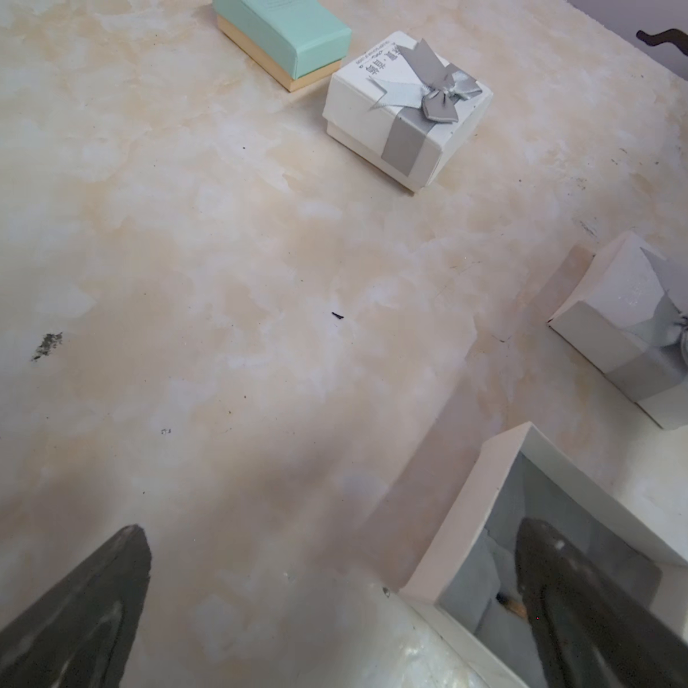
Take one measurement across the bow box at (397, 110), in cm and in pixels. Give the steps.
Physical size ≈ 7.2 cm
Opposite edges: (364, 157), (436, 55)
Size in the image = √((436 − 364)² + (157 − 55)²) = 125 px
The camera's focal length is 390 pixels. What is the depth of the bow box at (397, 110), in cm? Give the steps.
Depth = focal length × physical size ÷ size in the image = 390 × 7.2 ÷ 125 = 22.5 cm
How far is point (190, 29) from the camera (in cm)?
26.2
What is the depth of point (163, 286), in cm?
17.6
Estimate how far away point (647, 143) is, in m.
0.32
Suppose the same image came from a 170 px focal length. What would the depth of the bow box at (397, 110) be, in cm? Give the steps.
Depth = focal length × physical size ÷ size in the image = 170 × 7.2 ÷ 125 = 9.8 cm
